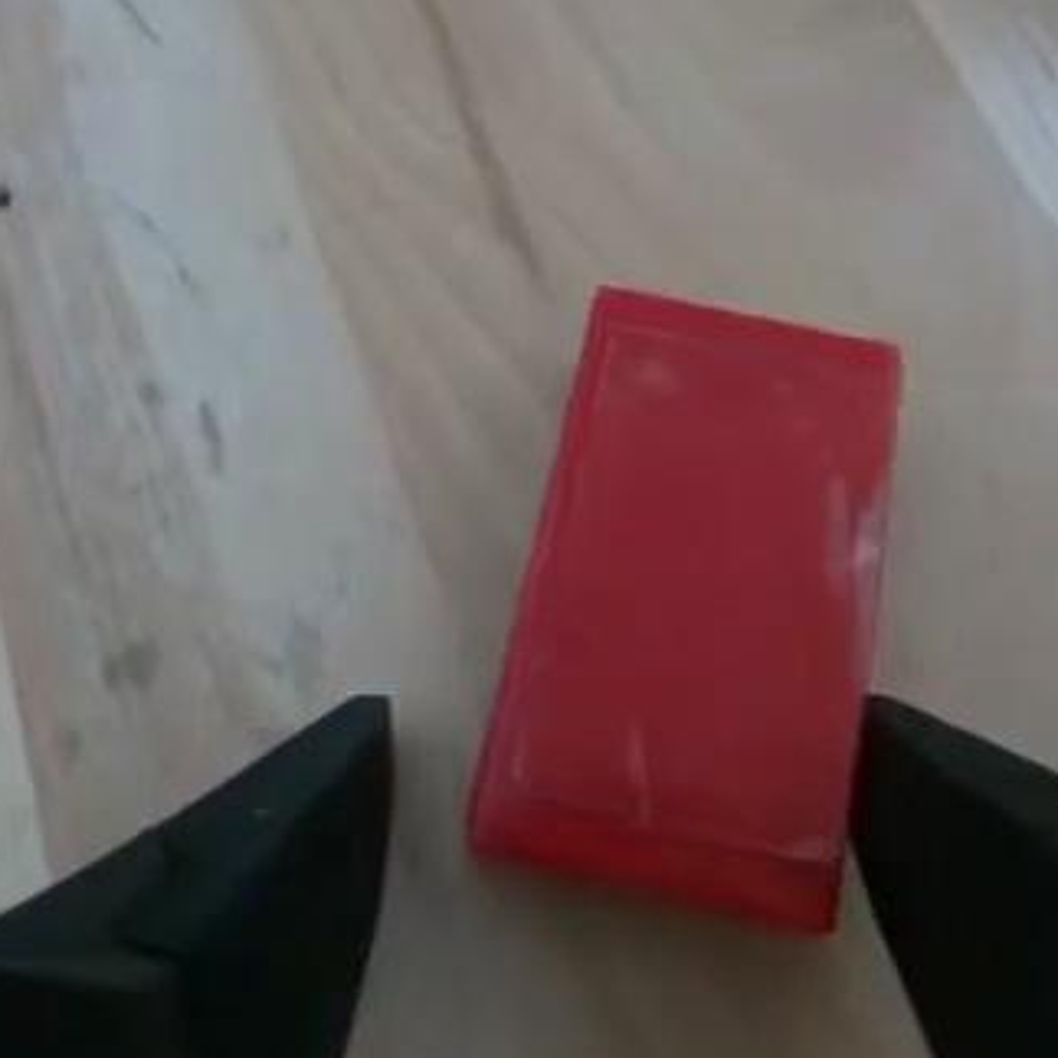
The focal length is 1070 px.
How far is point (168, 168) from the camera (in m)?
0.137
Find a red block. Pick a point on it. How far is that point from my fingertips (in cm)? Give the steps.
Where the fingertips would meet: at (611, 731), depth ≈ 11.0 cm
Red block: at (676, 718), depth ≈ 9.5 cm
Ahead = object depth - fingertip depth = 9.5 - 11.0 = -1.5 cm
Right of the fingertips ≈ 0.5 cm
Down from the fingertips ≈ -0.4 cm
Distance = √(ahead² + right² + down²) = √((-1.5)² + 0.5² + (-0.4)²) = 1.6 cm
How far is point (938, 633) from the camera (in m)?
0.117
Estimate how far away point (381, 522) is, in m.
0.119
